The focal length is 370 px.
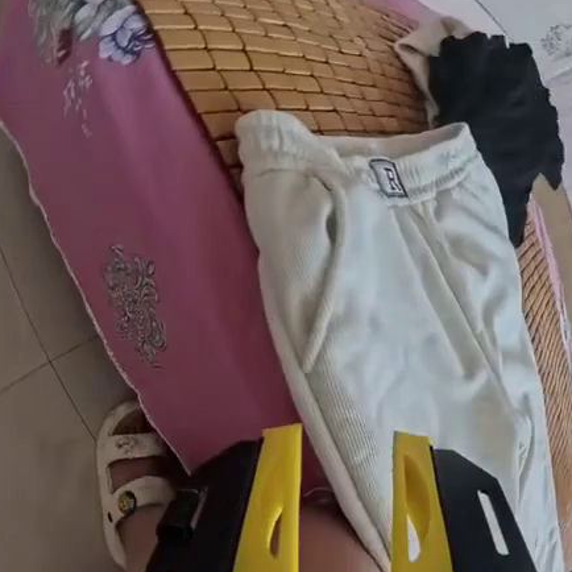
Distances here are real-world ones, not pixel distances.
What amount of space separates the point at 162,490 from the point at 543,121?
0.968 metres

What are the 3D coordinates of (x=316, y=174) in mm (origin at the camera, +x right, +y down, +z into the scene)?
(20, -83, 280)

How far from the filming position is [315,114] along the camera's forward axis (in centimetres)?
39.2

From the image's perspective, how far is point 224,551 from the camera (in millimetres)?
65

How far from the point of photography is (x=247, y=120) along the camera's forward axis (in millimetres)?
288

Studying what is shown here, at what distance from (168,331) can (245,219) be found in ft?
0.412

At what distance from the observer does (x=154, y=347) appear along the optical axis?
0.369m

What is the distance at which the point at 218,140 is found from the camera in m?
0.299

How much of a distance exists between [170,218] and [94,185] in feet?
0.390

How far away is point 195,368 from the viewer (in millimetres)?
329

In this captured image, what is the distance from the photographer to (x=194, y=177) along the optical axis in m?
0.288

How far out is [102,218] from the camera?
351 mm

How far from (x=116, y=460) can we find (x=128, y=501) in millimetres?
78

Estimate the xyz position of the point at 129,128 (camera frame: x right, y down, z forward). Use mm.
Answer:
(-127, -136, 294)

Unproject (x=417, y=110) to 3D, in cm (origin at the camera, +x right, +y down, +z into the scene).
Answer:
(19.2, -29.7, 57.0)

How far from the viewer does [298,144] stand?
0.288m
